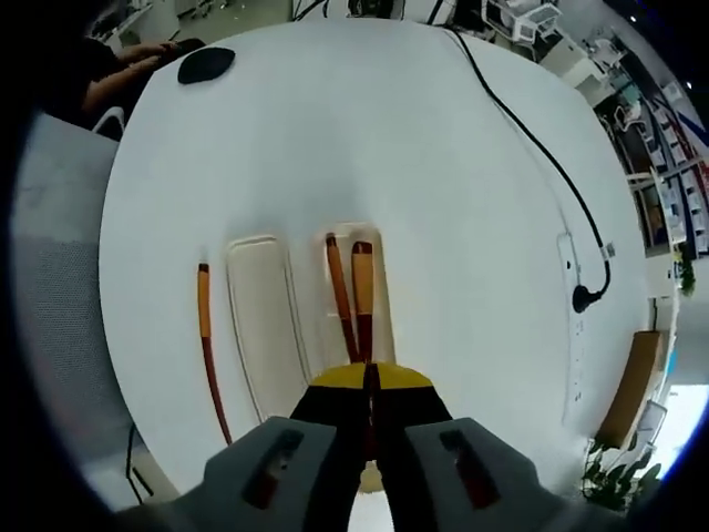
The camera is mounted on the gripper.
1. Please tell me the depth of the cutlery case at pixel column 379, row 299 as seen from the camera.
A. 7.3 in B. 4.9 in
A
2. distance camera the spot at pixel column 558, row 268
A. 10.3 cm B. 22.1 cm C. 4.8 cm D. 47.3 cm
B
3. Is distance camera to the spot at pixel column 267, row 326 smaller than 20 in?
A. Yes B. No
A
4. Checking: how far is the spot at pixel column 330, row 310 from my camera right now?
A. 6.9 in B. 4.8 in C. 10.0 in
A
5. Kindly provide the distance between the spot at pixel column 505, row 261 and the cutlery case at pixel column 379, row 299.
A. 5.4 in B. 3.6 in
A
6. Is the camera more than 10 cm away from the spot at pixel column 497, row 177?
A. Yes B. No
A
